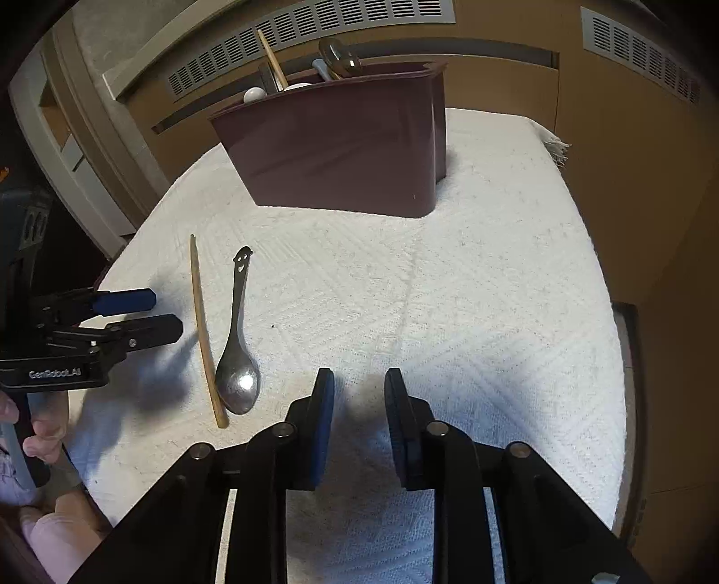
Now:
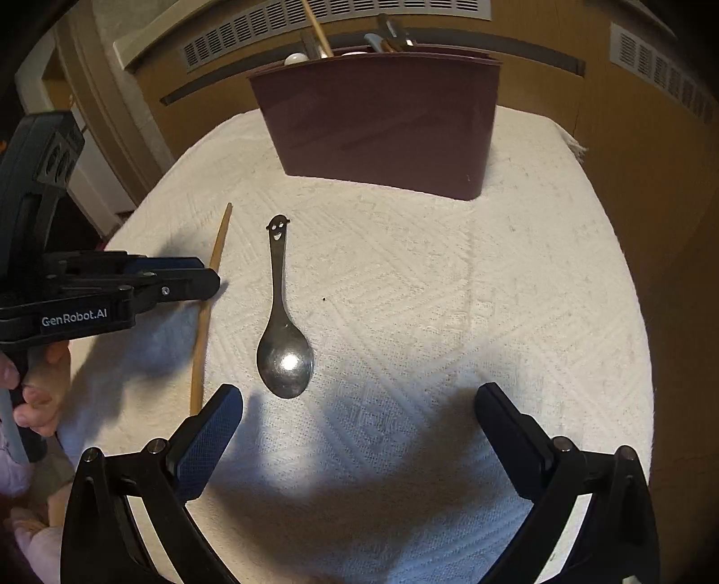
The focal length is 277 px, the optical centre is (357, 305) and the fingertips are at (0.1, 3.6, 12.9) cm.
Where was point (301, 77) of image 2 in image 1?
[256, 115]
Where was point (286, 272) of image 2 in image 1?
[245, 302]
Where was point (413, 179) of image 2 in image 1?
[364, 202]
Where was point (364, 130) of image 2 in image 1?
[313, 160]
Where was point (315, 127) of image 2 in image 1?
[272, 161]
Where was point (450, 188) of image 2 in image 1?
[399, 207]
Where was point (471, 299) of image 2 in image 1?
[405, 322]
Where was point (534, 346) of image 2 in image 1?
[470, 367]
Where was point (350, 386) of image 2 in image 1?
[287, 405]
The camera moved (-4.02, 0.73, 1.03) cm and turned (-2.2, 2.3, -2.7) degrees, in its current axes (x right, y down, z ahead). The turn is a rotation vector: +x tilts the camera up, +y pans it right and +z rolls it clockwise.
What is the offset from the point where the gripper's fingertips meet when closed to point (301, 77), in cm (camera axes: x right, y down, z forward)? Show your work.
In image 1: (256, 115)
Lens distortion: too large to triangulate
Depth by eye ≈ 14.0 cm
Right of the camera ≈ -3.9 cm
Down from the camera ≈ -15.7 cm
Offset = (right, down, depth) - fingertips = (-3.9, -15.7, 14.0) - (0.1, 3.6, 12.9) = (-4.0, -19.3, 1.1) cm
Would closing now pinch that exact spot? no
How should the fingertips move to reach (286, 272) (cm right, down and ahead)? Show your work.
In image 1: (245, 302)
Lens distortion: too large to triangulate
Depth by eye ≈ 16.6 cm
Right of the camera = (x - centre x) * depth / focal length = (286 - 357) * 16.6 / 277 = -4.3 cm
Down from the camera = (y - centre y) * depth / focal length = (272 - 305) * 16.6 / 277 = -2.0 cm
Offset = (right, down, depth) - fingertips = (-4.3, -2.0, 16.6) - (0.1, 3.6, 12.9) = (-4.4, -5.6, 3.7) cm
Would closing now pinch that exact spot? no
